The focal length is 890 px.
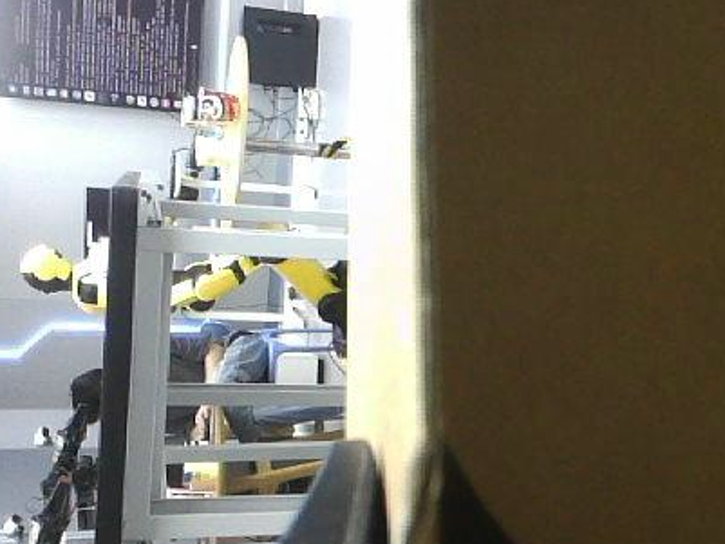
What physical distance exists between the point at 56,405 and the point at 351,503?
4.24m

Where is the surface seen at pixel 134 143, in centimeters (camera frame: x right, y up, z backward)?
(-98.1, 55.5, -388.2)

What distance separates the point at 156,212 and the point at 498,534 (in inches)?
57.27

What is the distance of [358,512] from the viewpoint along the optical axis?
9.4 cm

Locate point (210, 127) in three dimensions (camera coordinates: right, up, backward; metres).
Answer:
(-0.480, 0.458, -2.836)

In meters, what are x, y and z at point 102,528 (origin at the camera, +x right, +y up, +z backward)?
(-0.424, -0.419, -1.478)

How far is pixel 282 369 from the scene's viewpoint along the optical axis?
3079 millimetres

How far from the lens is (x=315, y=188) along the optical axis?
3.60 m

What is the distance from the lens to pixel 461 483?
9.8cm

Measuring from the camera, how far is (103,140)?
3.86 m

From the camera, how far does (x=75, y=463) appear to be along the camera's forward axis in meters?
1.79

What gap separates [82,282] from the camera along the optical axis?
2.46 metres

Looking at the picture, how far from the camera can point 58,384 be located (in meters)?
4.05

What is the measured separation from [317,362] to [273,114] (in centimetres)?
112.7

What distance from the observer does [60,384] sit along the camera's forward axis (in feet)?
13.31
